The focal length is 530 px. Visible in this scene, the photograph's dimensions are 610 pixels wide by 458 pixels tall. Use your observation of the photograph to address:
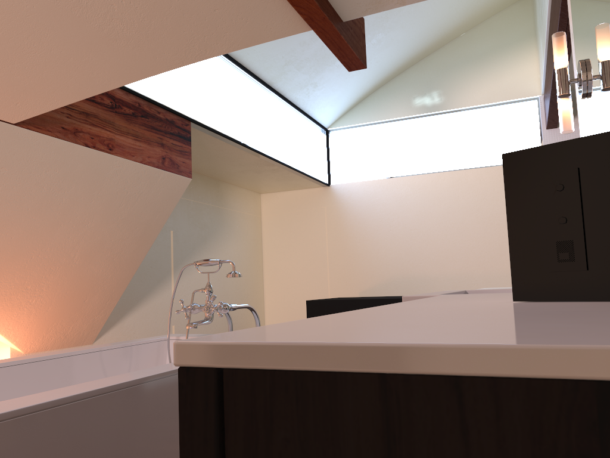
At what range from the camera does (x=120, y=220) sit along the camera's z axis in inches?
115

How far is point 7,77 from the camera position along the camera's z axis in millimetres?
1894

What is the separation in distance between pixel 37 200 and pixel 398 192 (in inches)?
138

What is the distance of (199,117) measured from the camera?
11.2 ft

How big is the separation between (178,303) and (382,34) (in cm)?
284

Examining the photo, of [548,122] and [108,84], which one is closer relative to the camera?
[108,84]

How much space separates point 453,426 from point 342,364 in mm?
47

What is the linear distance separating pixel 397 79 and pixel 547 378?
547cm

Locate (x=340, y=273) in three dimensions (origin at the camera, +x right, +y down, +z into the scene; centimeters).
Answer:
(36, 24, 534)

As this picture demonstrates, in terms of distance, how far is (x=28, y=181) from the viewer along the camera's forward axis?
2.30 meters

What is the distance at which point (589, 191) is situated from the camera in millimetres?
511

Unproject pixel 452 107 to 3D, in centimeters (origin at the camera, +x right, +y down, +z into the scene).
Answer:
(141, -137, 505)

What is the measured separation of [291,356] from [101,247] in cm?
292

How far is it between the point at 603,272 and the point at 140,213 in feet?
9.20

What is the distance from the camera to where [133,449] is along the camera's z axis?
52.6 inches

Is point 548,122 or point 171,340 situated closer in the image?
point 171,340

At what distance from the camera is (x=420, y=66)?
5.22 meters

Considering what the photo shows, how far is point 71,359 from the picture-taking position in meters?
2.04

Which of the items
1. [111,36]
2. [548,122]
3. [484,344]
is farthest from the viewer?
[548,122]

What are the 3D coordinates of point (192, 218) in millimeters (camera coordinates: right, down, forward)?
(-970, -271, 4537)

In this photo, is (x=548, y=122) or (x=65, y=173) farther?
(x=548, y=122)

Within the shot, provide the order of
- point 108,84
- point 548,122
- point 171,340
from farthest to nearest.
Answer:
point 548,122 → point 171,340 → point 108,84

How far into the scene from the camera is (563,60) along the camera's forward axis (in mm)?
1722
